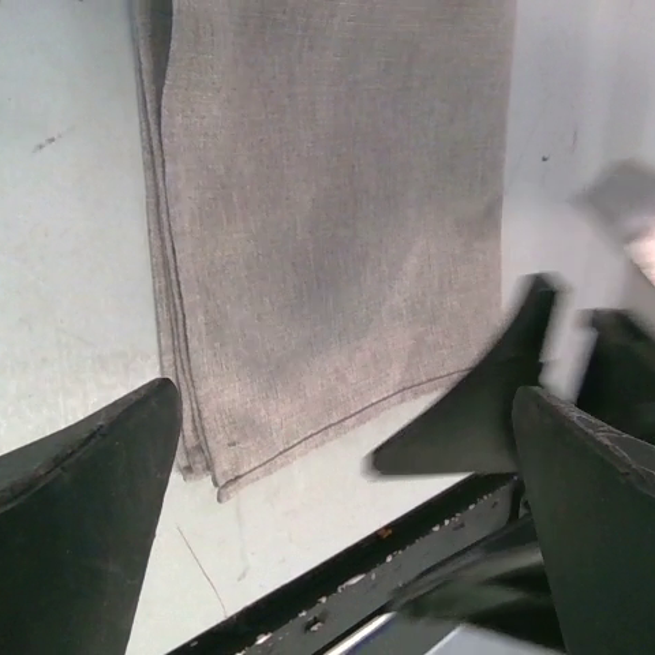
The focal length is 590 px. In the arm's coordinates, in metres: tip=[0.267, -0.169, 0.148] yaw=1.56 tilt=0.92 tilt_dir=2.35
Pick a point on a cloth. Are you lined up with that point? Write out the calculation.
Cloth: at (322, 109)
Spot straight below the gripper: (118, 305)
Error right in the picture ≈ 0.113 m
Error up in the picture ≈ 0.084 m
Picture right, in the arm's axes = (cos(yaw), sin(yaw)) = (cos(1.56), sin(1.56)) = (0.011, 1.000)
Picture up, in the arm's axes = (-sin(yaw), cos(yaw)) = (-1.000, 0.011)
Move = error right × picture right + error up × picture up = 0.113 × (0.011, 1.000) + 0.084 × (-1.000, 0.011) = (-0.083, 0.114) m
Target = tip + move = (0.267, -0.169) + (-0.083, 0.114) = (0.184, -0.055) m
Distance to move = √((-0.083)² + 0.114²) = 0.141 m
Lined up (within 0.02 m)? 0.141 ≥ 0.02, so no
